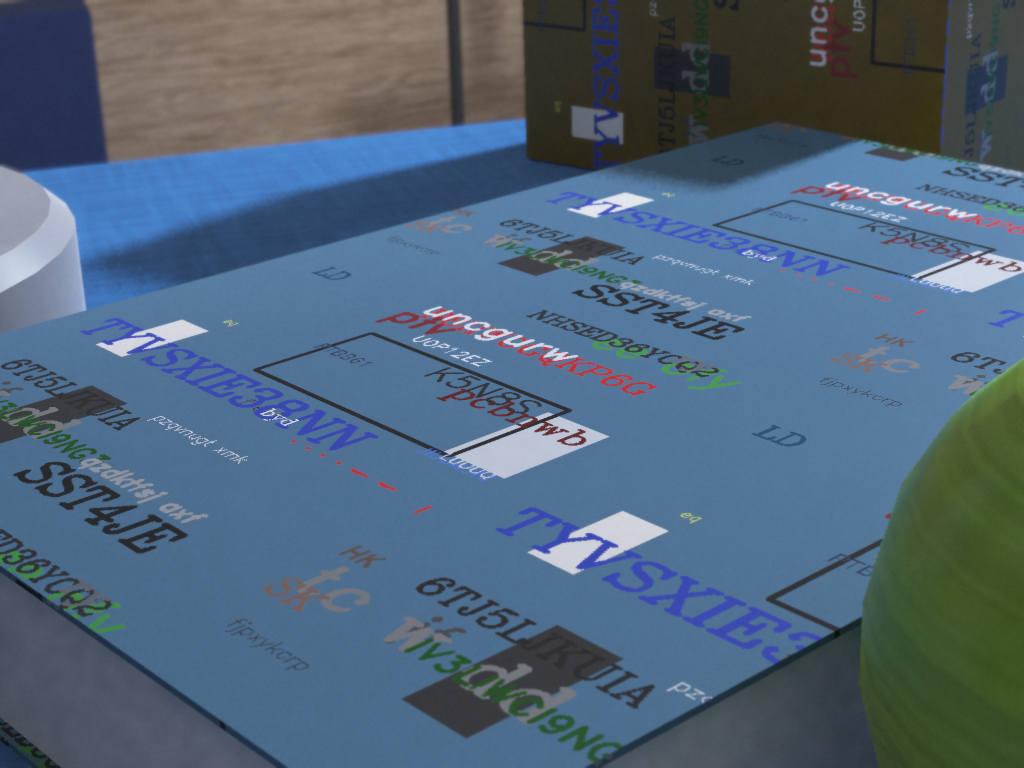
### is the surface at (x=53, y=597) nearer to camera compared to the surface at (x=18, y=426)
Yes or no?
yes

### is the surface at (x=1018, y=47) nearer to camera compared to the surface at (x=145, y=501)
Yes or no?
no

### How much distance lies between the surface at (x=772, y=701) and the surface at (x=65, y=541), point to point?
around 9 cm

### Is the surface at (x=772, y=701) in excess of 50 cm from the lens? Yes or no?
no

